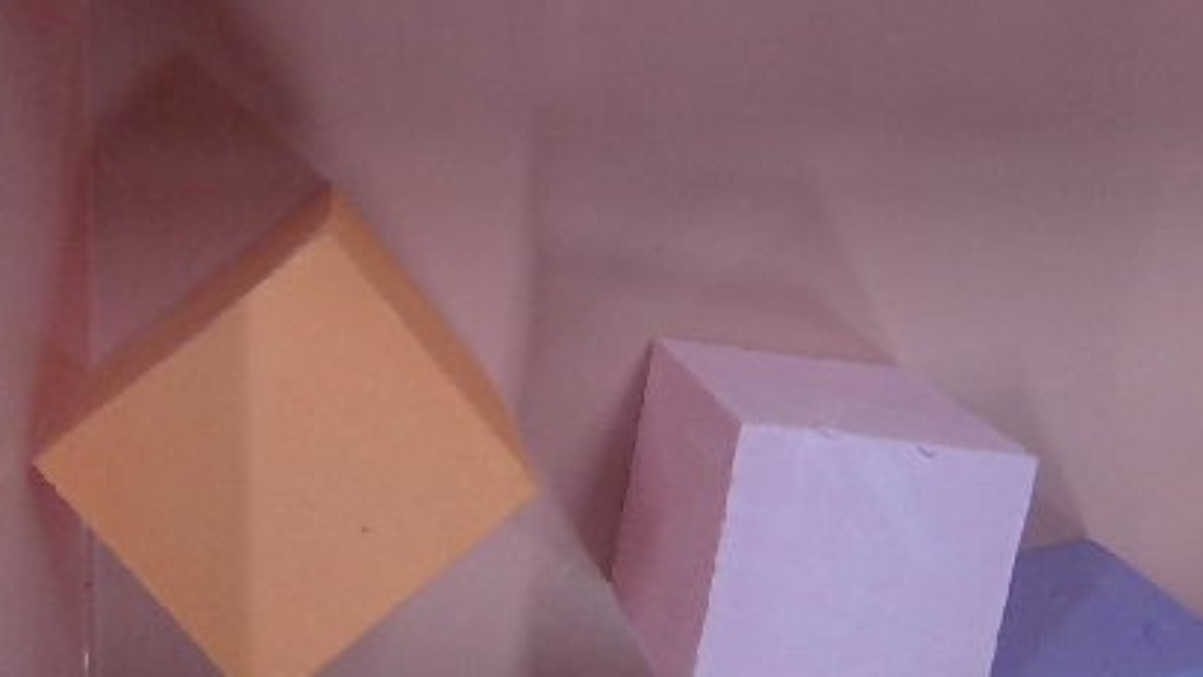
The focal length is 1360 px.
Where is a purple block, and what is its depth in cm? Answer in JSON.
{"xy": [822, 513], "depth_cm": 26.0}
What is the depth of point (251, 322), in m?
0.235
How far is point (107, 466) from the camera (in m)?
0.234
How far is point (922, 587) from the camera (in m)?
0.266
